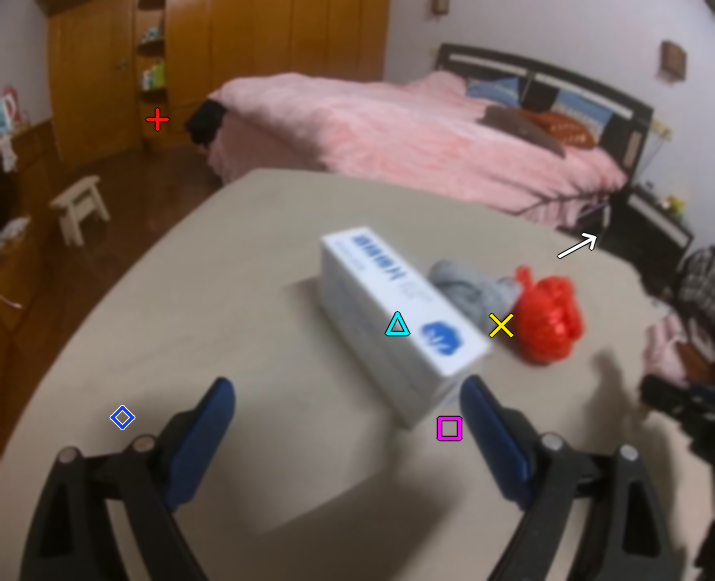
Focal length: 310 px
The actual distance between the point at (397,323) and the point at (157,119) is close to 312.8 centimetres.
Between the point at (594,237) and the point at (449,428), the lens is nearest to the point at (449,428).
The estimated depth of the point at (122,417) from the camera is 12.4 centimetres.
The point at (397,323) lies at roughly 12.9 centimetres from the camera.
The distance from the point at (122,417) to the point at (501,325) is 25.6 centimetres.
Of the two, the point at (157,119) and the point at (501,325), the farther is the point at (157,119).
